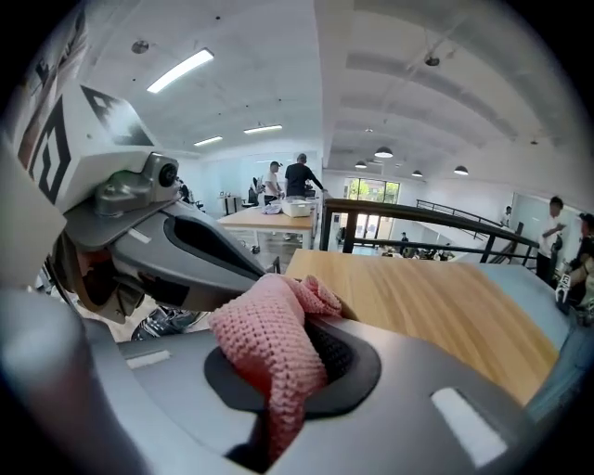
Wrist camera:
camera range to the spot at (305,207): 1.5 m.
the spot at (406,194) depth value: 5.6 m.
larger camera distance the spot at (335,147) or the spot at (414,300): The spot at (335,147).
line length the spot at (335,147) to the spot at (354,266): 6.2 m.
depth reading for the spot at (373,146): 4.6 m.
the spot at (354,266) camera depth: 0.6 m.
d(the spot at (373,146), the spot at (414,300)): 6.4 m.
